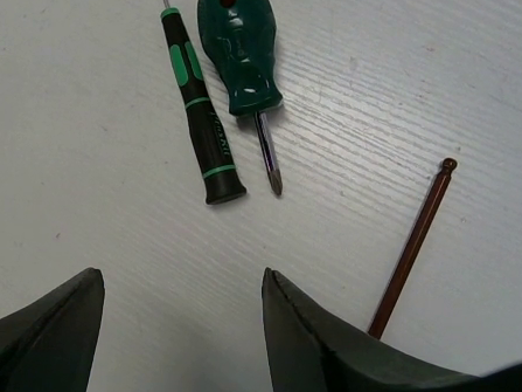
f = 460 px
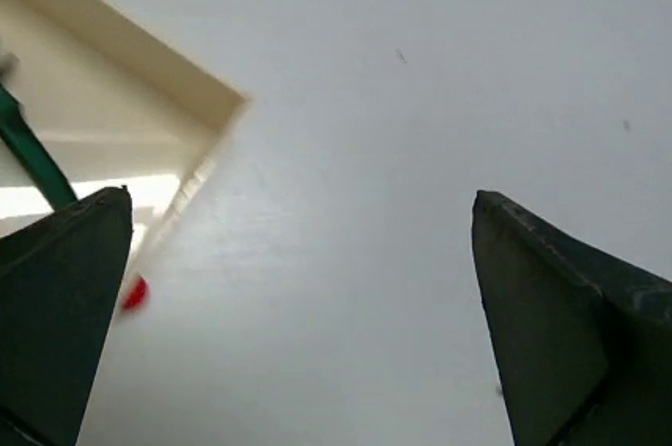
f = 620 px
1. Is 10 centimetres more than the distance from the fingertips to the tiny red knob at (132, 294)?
no
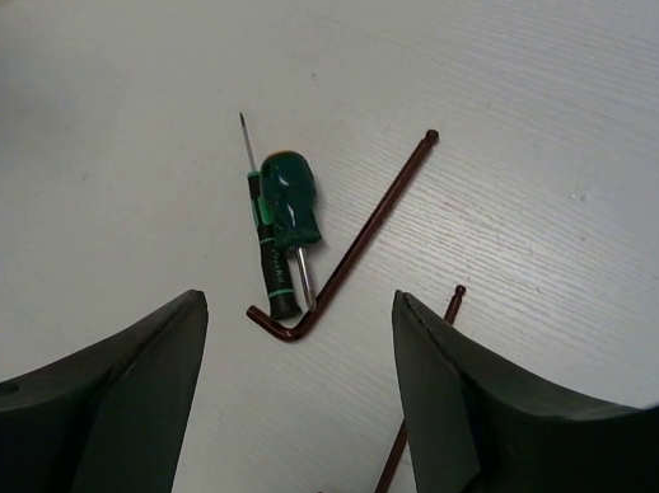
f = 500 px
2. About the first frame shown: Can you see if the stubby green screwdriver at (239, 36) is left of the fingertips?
no
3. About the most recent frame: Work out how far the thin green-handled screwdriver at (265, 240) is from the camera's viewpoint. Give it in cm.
roughly 31.1 centimetres
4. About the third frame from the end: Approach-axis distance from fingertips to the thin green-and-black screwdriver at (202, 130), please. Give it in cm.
roughly 8.9 centimetres
